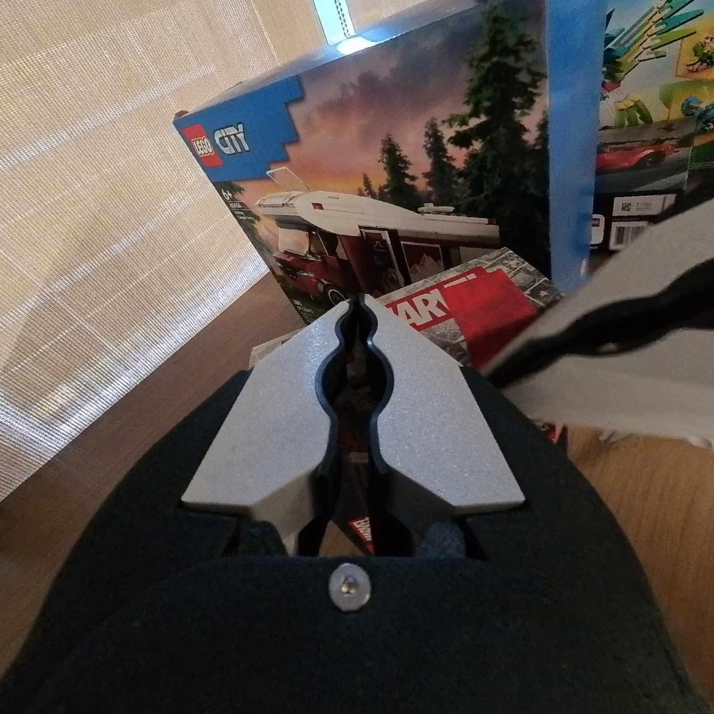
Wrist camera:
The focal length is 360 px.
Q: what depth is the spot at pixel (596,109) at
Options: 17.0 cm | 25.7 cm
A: 17.0 cm
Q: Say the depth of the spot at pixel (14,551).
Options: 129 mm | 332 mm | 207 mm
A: 332 mm
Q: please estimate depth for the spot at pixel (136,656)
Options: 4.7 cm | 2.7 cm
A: 4.7 cm
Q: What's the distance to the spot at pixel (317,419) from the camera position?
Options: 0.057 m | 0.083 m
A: 0.083 m
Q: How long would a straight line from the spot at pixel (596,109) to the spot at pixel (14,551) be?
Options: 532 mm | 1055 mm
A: 532 mm
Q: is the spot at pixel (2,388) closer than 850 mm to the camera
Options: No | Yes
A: Yes
